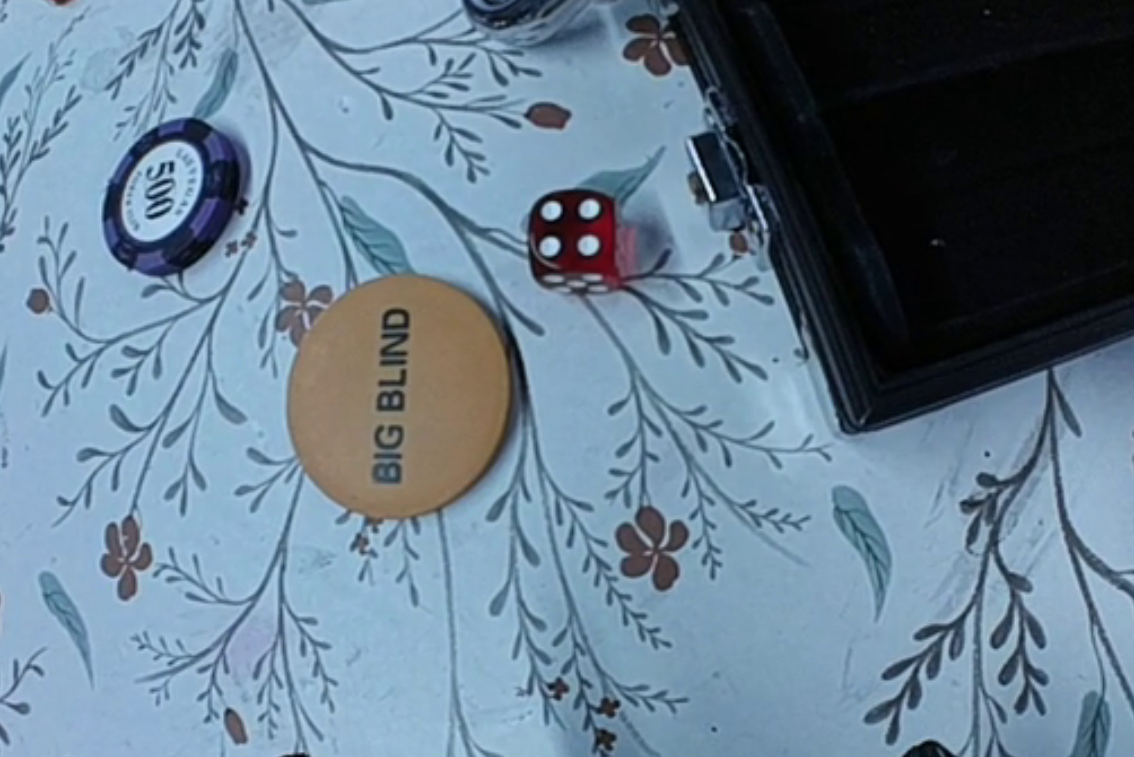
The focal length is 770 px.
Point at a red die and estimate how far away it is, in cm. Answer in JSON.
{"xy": [572, 227], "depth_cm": 13.4}
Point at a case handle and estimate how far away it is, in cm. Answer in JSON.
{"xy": [531, 14], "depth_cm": 14.2}
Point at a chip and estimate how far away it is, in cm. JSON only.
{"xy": [175, 193], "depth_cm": 16.0}
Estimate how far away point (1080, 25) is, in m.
0.132
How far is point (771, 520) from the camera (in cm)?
13.6
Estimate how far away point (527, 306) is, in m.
0.149
